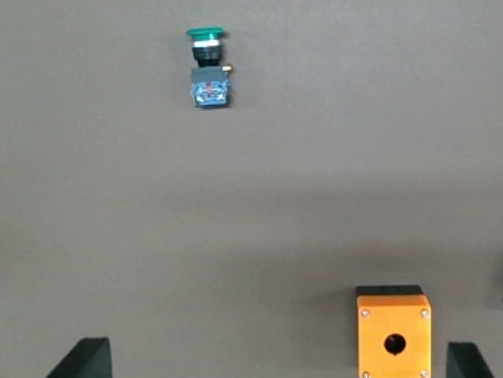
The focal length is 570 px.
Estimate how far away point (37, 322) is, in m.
0.632
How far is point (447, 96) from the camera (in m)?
0.600
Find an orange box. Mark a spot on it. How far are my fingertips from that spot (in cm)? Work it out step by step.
Where the fingertips would meet: at (284, 356), depth ~ 16.4 cm
Orange box: at (396, 315), depth ~ 57.2 cm
Ahead = object depth - fingertip depth = 57.2 - 16.4 = 40.8 cm
Right of the fingertips ~ 8.5 cm
Down from the fingertips ~ 10.7 cm
Distance = sqrt(ahead**2 + right**2 + down**2) = sqrt(40.8**2 + 8.5**2 + 10.7**2) = 43.0 cm
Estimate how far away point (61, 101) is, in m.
0.605
